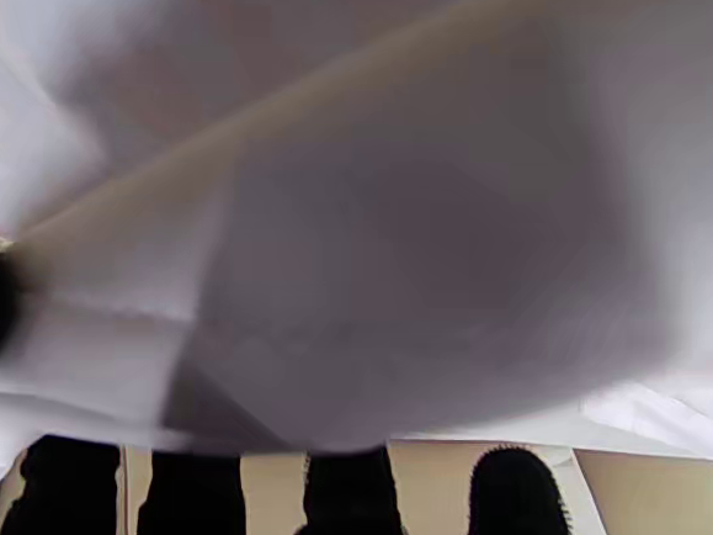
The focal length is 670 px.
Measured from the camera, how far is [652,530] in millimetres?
523

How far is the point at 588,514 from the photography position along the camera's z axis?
531 millimetres

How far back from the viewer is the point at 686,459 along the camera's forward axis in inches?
21.03

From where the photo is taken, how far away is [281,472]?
61.1cm

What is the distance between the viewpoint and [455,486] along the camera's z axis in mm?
564

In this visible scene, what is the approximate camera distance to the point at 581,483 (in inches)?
21.22

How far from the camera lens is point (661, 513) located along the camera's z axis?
1.723 ft

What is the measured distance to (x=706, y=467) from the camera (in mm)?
529

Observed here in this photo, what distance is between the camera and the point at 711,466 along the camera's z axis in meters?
0.529
